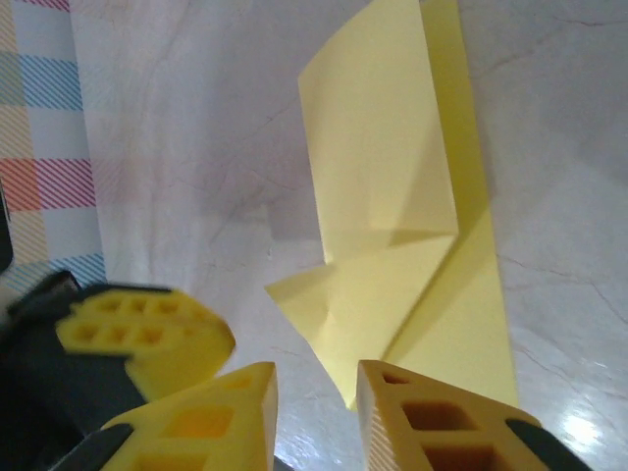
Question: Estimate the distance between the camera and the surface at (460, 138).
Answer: Approximately 157 mm.

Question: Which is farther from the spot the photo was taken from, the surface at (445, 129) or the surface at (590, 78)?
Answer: The surface at (445, 129).

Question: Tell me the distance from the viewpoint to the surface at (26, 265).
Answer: Approximately 644 mm.

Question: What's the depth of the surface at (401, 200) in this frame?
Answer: Approximately 183 mm.

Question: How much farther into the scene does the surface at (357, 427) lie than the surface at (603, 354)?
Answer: Approximately 98 mm.

